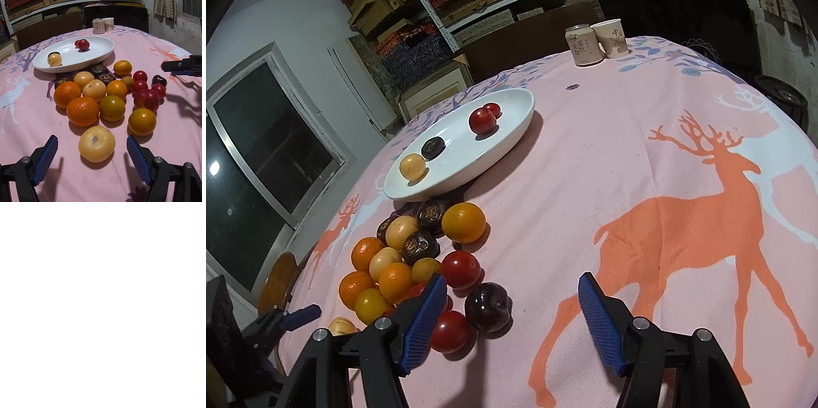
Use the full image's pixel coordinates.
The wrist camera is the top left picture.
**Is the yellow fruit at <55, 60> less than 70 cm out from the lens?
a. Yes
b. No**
a

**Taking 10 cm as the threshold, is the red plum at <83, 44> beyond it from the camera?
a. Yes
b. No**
a

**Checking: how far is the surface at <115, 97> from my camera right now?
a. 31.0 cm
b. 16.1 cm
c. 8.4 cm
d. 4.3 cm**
b

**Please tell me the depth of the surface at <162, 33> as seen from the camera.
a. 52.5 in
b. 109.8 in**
a

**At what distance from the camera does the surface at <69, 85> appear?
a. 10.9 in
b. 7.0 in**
b

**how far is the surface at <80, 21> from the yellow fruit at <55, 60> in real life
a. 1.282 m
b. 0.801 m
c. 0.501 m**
a

